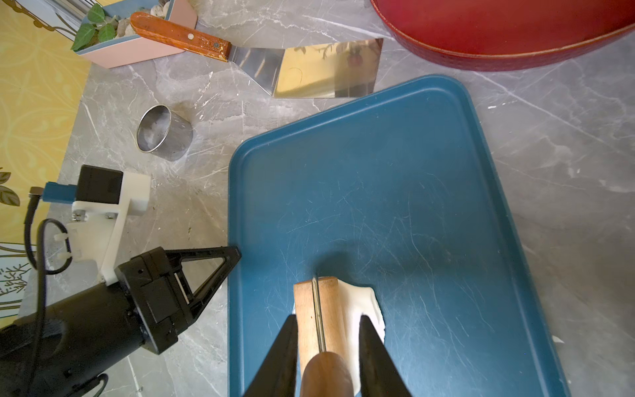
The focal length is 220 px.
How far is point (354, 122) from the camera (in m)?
0.23
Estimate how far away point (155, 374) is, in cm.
25.2
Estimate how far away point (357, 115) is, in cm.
23.3
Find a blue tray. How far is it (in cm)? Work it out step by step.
Location: (367, 197)
Edge pixels: (228, 236), (517, 236)
Apparent size = 517 - 228 = 289 px
True size ≈ 26.5 cm
Distance from the camera = focal length · true size / apparent size = 220 · 26.5 / 289 = 20.2 cm
